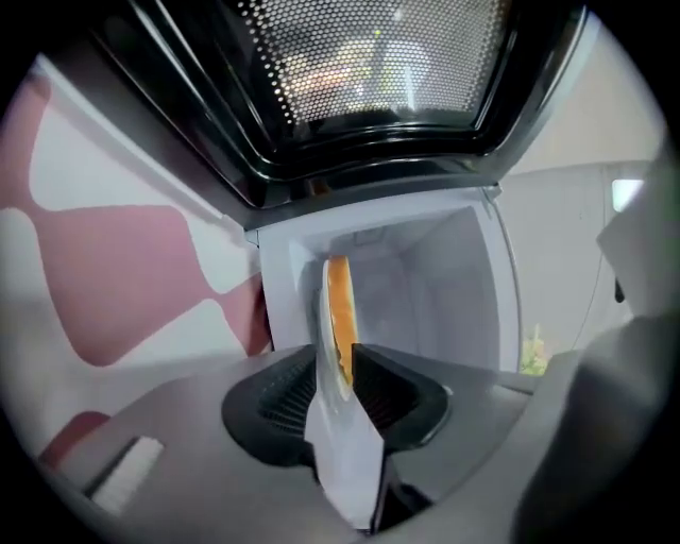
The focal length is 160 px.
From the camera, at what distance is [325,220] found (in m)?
0.129

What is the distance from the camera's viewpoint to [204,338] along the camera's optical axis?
0.250 feet

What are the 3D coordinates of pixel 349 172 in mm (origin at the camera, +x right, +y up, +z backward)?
(6, 60, -91)

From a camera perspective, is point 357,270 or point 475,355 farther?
point 357,270

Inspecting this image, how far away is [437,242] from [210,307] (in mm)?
254

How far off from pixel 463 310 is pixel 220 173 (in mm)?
257

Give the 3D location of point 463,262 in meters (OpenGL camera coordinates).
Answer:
(0.139, 0.006, -0.152)

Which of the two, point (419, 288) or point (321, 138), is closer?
point (321, 138)

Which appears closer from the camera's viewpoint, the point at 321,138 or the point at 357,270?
the point at 321,138

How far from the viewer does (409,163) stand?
8.8cm

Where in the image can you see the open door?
(372, 96)

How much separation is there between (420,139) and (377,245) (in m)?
0.261

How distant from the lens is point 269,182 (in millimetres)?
87

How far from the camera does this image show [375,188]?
0.354 ft

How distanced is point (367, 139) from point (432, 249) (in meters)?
0.189

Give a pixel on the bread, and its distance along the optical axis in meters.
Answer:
[341, 309], 0.135 meters

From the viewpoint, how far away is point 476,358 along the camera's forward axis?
0.135 meters

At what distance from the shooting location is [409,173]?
0.096 meters

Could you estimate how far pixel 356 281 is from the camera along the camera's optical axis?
378 mm
